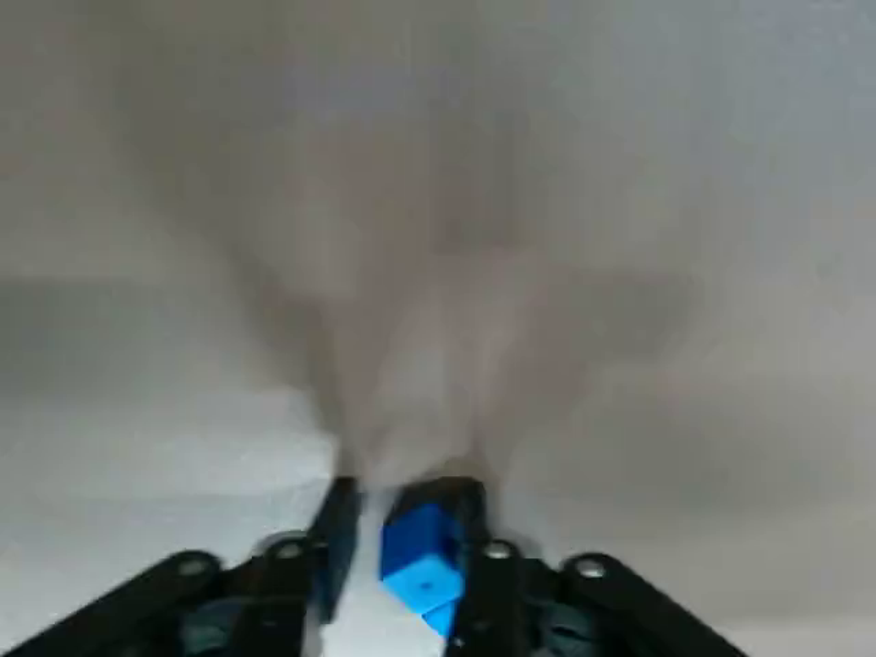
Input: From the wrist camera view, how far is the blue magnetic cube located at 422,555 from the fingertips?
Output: Something like 0.9 in.
